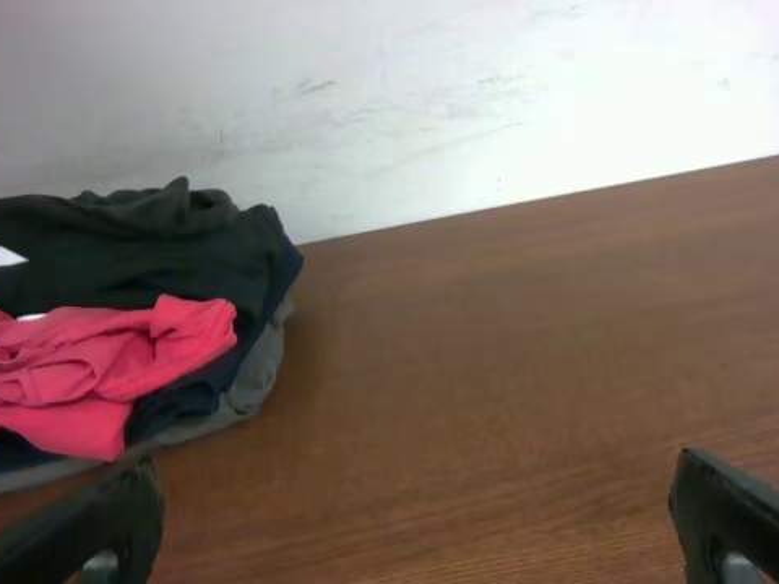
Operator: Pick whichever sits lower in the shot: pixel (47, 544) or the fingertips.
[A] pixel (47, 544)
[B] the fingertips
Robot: A
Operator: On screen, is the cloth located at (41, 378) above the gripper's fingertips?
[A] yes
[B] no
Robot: A
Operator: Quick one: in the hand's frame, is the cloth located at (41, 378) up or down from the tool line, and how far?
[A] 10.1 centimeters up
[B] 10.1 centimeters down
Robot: B
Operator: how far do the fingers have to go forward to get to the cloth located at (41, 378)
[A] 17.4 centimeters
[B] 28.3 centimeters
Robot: A
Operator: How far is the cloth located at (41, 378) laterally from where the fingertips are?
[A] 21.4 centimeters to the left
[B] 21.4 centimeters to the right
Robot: A
